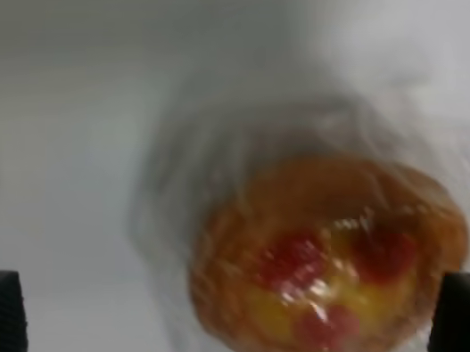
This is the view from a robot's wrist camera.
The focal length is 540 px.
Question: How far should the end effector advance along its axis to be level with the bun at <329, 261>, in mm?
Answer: ~14 mm

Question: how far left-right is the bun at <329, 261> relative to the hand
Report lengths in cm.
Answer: 2.3 cm right

